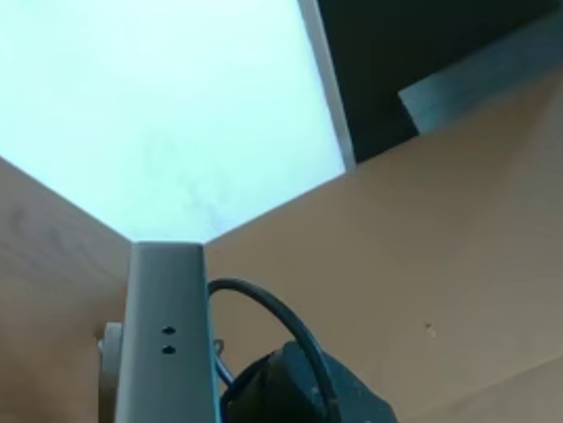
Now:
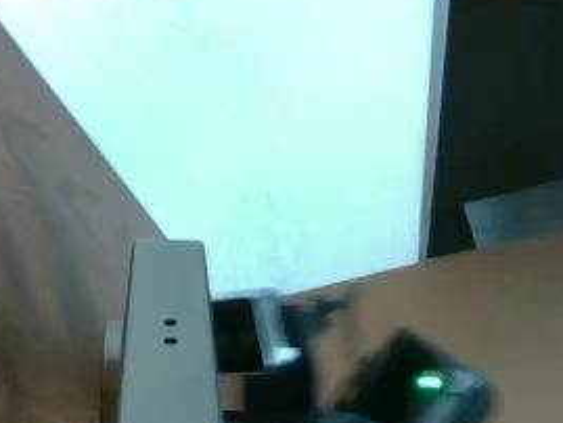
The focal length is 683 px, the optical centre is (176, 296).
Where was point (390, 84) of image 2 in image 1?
[255, 0]
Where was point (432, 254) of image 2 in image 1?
[361, 158]
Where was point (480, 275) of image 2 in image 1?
[417, 167]
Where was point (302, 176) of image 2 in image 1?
[197, 115]
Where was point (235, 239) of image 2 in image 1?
[150, 192]
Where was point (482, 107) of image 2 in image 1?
[367, 0]
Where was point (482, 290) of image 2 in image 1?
[414, 184]
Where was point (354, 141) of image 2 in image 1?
[239, 66]
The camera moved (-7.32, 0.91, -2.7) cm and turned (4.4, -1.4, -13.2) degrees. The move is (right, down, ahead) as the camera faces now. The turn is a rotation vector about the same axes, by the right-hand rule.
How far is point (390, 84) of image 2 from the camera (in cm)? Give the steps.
Match in image 1: (255, 0)
Lens distortion: small
Without the rotation = (255, 0) rotated by (-4.4, 1.4, 13.2) degrees = (327, 86)
Shift in x = 327 - 390 = -63 px
Pixels from centre = 327 - 176 = 151 px
Depth = (focal length * move right - pixels from centre * move ahead) / shift = (683 * (-7.32) - 151 * (-2.7)) / (-63) = (-4999.56 - (-407.7)) / (-63) = -4591.86 / (-63) = 72.9 cm
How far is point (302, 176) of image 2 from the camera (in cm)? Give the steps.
Match in image 1: (197, 115)
Lens distortion: small
Without the rotation = (197, 115) rotated by (-4.4, 1.4, 13.2) degrees = (247, 181)
Shift in x = 247 - 302 = -55 px
Pixels from centre = 247 - 176 = 71 px
Depth = (focal length * move right - pixels from centre * move ahead) / shift = (683 * (-7.32) - 71 * (-2.7)) / (-55) = (-4999.56 - (-191.7)) / (-55) = -4807.86 / (-55) = 87.4 cm
